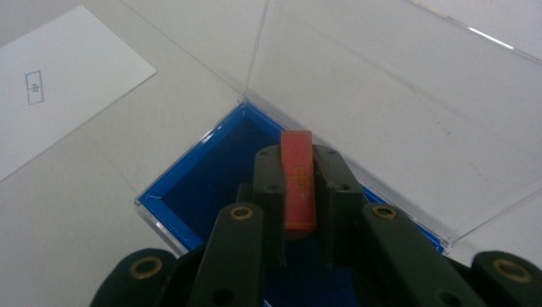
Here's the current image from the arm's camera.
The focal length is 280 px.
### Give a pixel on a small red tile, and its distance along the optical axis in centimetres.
(x=298, y=183), 9.5 cm

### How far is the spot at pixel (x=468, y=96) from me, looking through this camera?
Estimated at 19.0 cm.

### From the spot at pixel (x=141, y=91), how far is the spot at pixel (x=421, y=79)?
It comes to 19.7 cm.

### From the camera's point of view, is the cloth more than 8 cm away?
I don't see any cloth in this image.

